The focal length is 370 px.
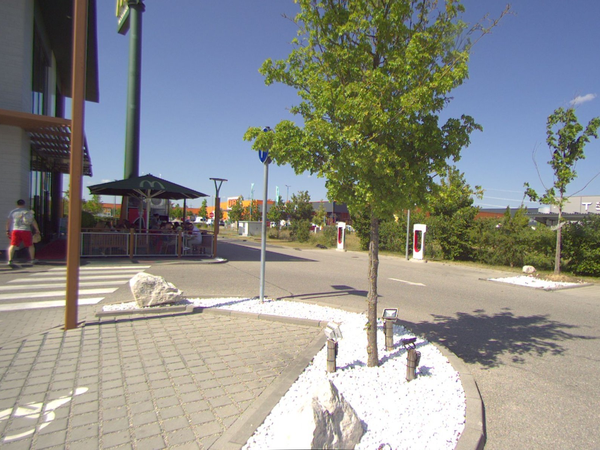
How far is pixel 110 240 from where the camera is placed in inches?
511

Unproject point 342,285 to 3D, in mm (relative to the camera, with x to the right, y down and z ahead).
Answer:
(1018, 1375, 8631)

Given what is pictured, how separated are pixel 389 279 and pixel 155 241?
9612 millimetres

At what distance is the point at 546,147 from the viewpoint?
13073 mm

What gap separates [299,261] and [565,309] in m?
8.88

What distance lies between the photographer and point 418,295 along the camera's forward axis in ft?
25.7

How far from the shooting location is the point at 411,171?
377 cm

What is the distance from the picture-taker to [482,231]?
57.6ft

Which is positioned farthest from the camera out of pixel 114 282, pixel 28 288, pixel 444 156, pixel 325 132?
pixel 114 282

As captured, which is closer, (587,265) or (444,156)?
(444,156)

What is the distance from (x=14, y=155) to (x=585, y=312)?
1540cm

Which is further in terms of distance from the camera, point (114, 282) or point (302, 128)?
point (114, 282)

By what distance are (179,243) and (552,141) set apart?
573 inches

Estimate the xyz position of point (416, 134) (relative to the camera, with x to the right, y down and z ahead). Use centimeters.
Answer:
(131, -97, 410)

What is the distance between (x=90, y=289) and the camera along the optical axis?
297 inches

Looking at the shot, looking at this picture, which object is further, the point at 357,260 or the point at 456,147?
the point at 357,260

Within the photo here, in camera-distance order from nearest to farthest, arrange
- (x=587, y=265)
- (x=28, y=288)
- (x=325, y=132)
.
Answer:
(x=325, y=132)
(x=28, y=288)
(x=587, y=265)

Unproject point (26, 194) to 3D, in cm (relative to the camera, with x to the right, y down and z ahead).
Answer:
(-1008, -109, 1413)

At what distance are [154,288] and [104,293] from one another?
155 centimetres

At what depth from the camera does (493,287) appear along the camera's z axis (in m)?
9.83

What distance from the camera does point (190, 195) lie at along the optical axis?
55.6ft

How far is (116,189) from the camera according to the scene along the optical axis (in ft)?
51.0

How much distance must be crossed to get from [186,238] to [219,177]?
9.00ft
